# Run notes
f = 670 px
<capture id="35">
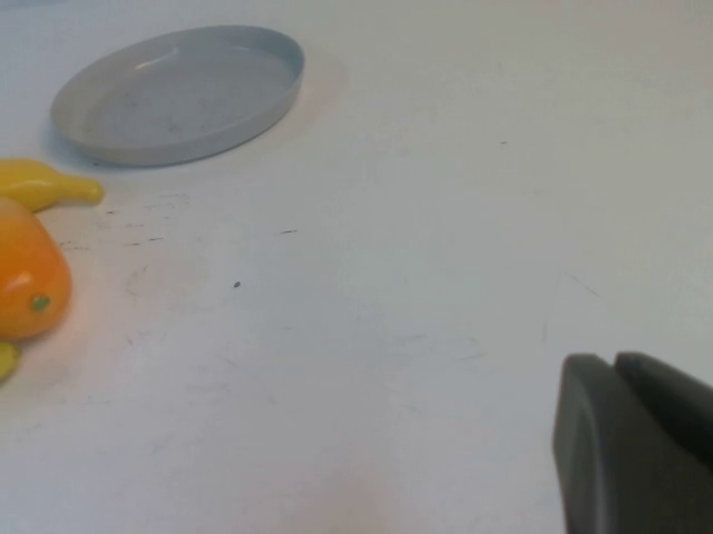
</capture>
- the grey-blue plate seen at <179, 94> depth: 50 centimetres
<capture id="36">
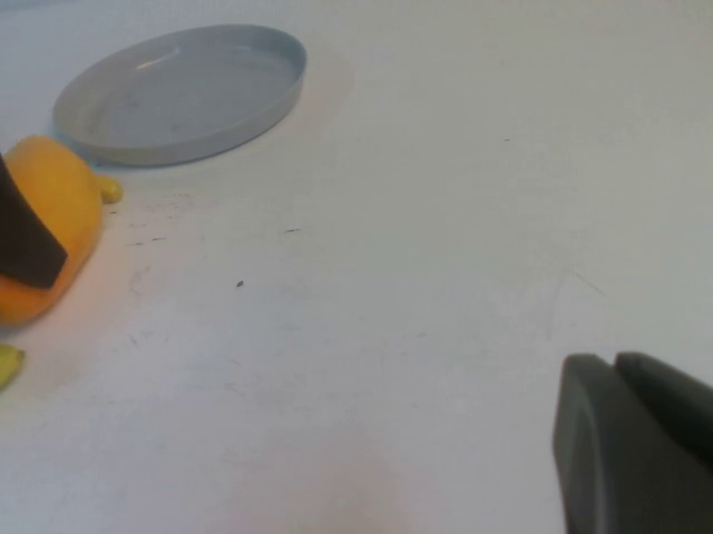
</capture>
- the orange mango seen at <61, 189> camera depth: 34 centimetres
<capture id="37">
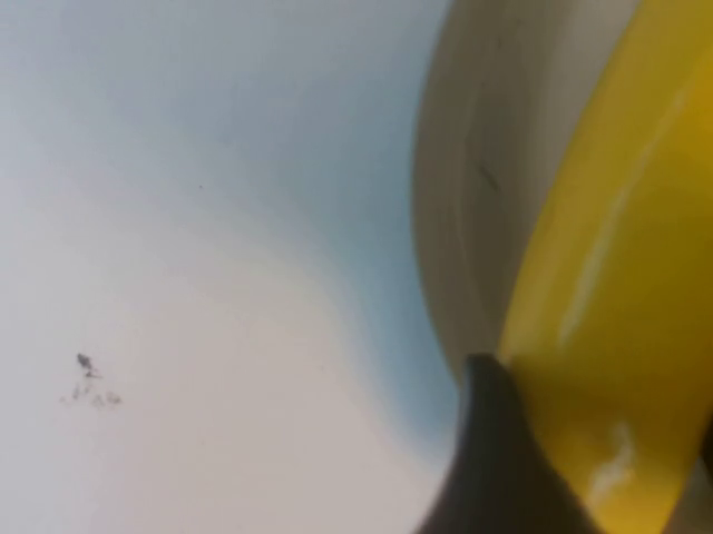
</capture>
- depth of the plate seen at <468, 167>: 16 centimetres
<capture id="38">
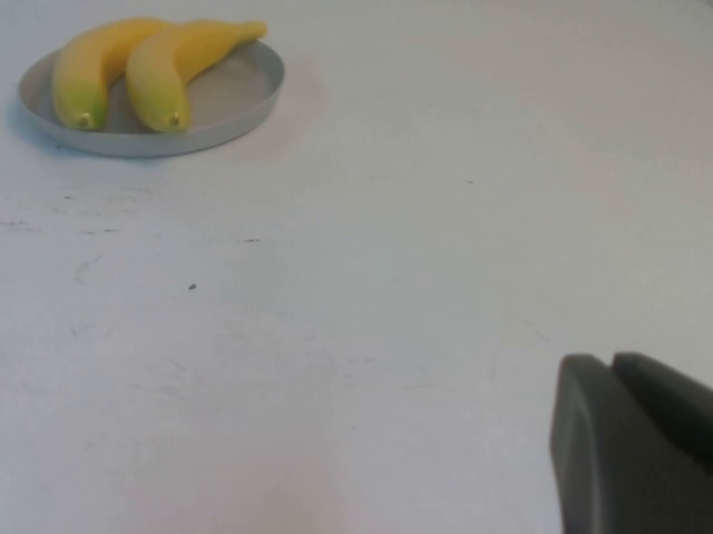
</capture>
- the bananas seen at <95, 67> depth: 43 centimetres
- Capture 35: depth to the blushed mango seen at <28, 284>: 29 centimetres
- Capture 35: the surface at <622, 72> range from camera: 46 centimetres
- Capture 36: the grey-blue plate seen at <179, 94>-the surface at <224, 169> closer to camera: the surface at <224, 169>
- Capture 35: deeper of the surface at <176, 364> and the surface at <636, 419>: the surface at <176, 364>
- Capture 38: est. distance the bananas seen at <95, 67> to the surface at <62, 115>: 4 centimetres
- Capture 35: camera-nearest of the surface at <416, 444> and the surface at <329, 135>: the surface at <416, 444>
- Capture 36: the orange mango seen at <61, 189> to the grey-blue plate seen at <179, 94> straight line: 18 centimetres
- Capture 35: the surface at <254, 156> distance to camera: 43 centimetres
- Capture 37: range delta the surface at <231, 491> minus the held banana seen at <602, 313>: 7 centimetres
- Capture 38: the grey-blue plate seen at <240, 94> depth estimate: 49 centimetres
